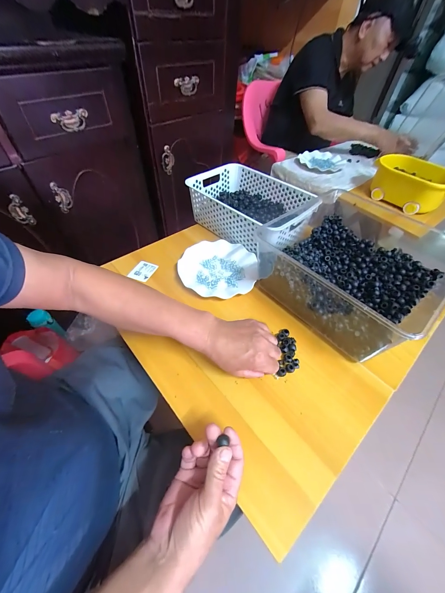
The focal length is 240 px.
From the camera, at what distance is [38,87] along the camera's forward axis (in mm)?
538

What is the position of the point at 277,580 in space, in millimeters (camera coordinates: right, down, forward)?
(138, 720, 607)

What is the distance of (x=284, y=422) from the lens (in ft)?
1.220

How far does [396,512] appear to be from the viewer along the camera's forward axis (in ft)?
3.517

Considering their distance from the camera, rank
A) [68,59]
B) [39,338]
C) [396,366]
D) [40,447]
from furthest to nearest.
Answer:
[39,338] → [68,59] → [396,366] → [40,447]

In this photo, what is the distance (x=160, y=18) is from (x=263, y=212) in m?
0.529

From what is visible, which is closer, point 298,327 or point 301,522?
point 301,522

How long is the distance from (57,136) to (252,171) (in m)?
0.515

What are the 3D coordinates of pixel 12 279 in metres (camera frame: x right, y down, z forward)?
(-0.234, -0.019, 0.268)

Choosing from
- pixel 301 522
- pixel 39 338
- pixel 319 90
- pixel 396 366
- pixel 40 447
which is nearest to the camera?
pixel 40 447

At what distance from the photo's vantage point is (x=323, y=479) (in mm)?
322

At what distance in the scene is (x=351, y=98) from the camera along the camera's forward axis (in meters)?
1.167

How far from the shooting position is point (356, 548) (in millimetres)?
619

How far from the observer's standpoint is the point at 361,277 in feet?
1.705

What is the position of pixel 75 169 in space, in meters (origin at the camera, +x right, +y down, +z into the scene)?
(-0.418, -0.362, 0.683)

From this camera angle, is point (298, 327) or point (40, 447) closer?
point (40, 447)

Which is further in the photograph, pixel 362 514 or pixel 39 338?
pixel 39 338

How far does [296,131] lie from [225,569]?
1.632 m

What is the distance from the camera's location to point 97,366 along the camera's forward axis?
473 mm

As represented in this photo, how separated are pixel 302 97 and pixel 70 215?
1.080m

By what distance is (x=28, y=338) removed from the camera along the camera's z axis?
0.754m

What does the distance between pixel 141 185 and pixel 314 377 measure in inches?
29.54

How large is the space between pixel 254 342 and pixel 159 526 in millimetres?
233
